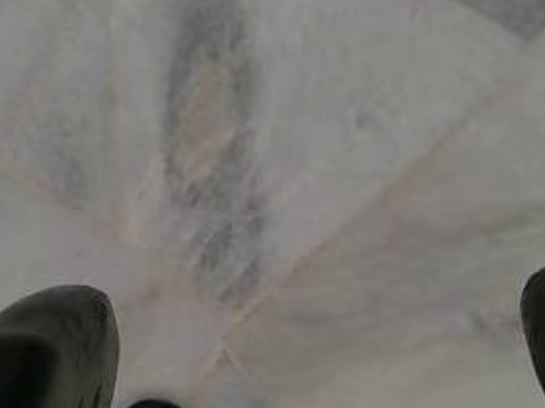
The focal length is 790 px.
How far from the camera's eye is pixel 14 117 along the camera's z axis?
0.631m

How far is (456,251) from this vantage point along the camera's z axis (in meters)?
0.645

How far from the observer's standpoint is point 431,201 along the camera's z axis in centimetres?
64.9

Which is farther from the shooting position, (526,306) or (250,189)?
(250,189)

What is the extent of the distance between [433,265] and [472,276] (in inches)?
1.29

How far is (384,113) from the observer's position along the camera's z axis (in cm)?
65.6

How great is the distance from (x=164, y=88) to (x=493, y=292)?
1.025ft

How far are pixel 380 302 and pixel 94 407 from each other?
56.5 centimetres

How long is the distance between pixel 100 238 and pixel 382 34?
28.2 centimetres

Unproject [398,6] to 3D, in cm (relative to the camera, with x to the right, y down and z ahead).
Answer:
(9.9, -15.8, 66.5)

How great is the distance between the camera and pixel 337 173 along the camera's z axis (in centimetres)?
64.6

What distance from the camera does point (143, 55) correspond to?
0.646m

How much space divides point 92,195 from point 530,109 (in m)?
0.362

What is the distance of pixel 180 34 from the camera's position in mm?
650

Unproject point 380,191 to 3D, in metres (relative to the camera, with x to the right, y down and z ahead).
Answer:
(0.085, -0.009, 0.647)

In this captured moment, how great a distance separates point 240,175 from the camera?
25.13 inches

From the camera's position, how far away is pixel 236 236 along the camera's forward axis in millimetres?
634

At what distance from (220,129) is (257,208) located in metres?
0.071

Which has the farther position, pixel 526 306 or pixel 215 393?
pixel 215 393

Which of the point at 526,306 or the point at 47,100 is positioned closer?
the point at 526,306

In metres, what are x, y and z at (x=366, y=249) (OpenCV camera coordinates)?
(0.075, 0.038, 0.639)
